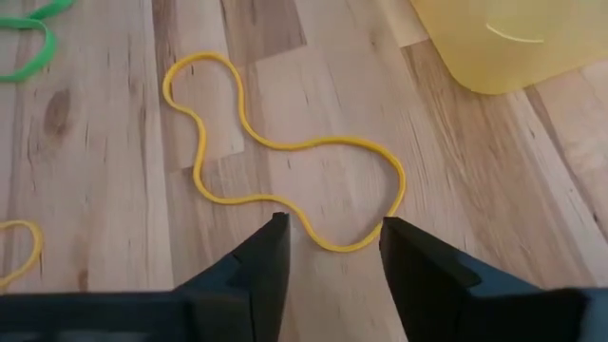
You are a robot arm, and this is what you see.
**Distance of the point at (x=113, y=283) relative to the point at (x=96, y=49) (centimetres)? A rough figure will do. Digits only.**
14

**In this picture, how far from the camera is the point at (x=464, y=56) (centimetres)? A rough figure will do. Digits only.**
13

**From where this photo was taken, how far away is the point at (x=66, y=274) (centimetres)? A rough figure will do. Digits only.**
15

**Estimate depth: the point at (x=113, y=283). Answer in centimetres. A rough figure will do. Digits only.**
14

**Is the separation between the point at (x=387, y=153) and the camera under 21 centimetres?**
yes

